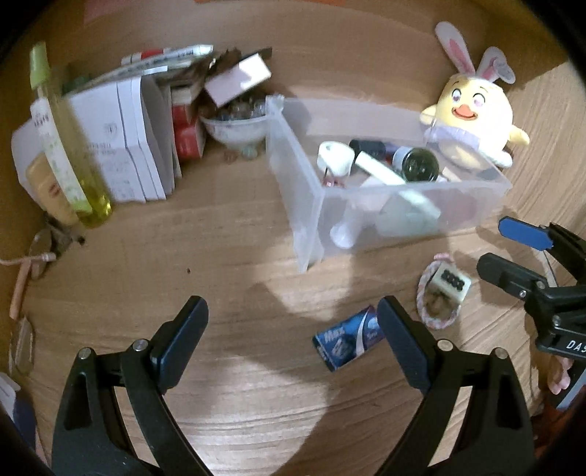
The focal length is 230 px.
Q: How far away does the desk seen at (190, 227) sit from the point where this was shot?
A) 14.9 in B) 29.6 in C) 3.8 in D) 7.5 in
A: D
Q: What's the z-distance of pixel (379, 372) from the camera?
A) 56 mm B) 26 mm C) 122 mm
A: C
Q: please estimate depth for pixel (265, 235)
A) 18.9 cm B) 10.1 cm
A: A
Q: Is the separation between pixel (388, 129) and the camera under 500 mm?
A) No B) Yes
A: B
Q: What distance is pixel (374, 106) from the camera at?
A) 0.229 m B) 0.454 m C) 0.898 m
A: A
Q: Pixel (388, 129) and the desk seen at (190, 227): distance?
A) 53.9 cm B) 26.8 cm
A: B
